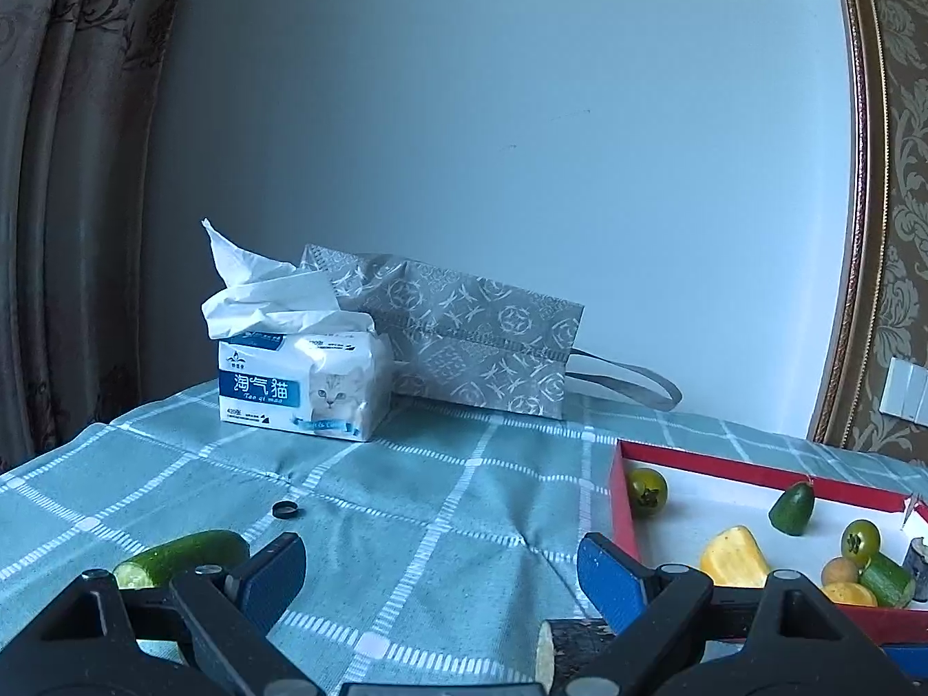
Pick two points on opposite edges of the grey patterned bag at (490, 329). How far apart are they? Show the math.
Real size ≈ 12.0 cm
Opposite edges: (475, 405), (500, 284)
Size in pixels = √((500 - 475)² + (405 - 284)²) = 124 px
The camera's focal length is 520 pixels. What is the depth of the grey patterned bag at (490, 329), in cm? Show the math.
Depth = focal length · real size / size in pixels = 520 · 12.0 / 124 = 50.3 cm
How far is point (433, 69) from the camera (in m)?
0.70
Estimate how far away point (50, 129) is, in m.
0.53
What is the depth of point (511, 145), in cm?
71.7
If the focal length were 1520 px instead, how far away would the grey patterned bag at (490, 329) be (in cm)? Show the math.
Depth = focal length · real size / size in pixels = 1520 · 12.0 / 124 = 147.1 cm
